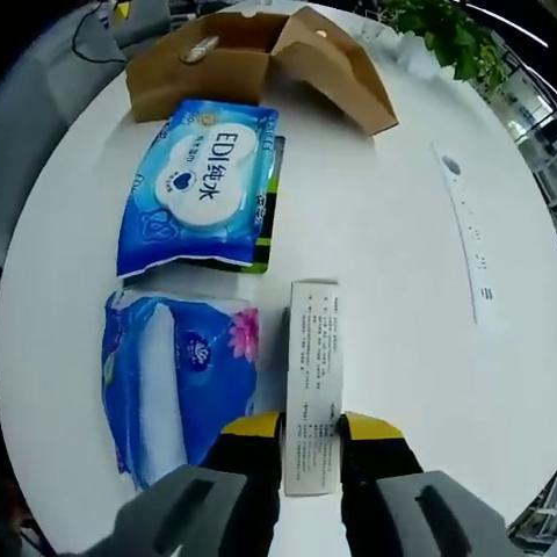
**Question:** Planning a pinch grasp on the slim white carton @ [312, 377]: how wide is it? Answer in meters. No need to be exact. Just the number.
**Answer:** 0.03

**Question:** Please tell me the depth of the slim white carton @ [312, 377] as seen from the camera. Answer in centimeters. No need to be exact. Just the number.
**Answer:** 12

